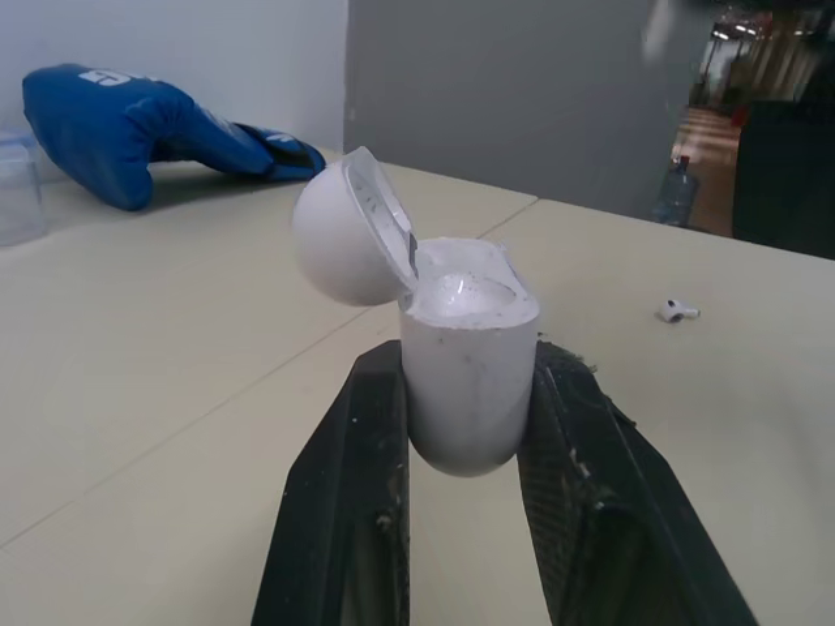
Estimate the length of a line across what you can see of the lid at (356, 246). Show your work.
Real size ≈ 2.0 cm
Edges: (319, 175), (386, 302)
Size in the image = √((386 − 319)² + (302 − 175)²) = 144 px
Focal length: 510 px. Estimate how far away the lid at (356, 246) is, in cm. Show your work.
Distance = focal length × real size / size in the image = 510 × 2.0 / 144 = 7.1 cm
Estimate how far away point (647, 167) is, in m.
0.79
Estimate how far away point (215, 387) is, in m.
0.27
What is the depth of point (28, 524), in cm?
18.6
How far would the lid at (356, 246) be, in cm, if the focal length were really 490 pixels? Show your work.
Distance = focal length × real size / size in the image = 490 × 2.0 / 144 = 6.8 cm
